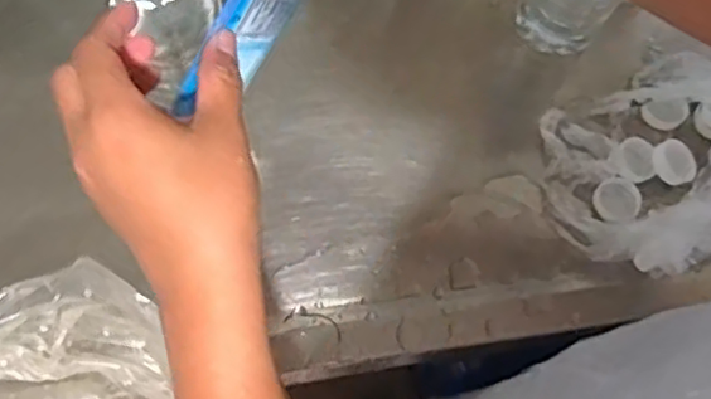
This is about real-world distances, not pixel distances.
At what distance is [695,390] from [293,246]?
291 millimetres

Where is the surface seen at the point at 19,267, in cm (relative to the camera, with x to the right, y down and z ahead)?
(-23.9, 4.8, 52.3)

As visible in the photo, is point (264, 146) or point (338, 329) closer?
point (338, 329)

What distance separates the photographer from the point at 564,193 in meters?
0.53

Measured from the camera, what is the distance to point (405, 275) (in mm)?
509

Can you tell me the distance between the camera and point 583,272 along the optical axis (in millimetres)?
511

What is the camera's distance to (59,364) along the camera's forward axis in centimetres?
44.0

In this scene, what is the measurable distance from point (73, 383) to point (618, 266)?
0.36 metres

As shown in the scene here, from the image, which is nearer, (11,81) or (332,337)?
(332,337)

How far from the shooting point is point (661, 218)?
0.50 meters

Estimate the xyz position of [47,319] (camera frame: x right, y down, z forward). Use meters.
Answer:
(-0.185, 0.071, 0.443)

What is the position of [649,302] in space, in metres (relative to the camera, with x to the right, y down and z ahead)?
(0.194, 0.068, 0.503)

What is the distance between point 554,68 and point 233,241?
36.4 cm

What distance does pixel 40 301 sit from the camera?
427mm

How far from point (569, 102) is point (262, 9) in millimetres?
290

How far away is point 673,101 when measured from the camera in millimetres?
544

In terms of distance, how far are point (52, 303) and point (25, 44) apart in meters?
0.23

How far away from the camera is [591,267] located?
51.2cm

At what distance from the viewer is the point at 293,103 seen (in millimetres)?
557

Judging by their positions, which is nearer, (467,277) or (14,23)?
(467,277)

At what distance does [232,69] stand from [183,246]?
8.4 centimetres
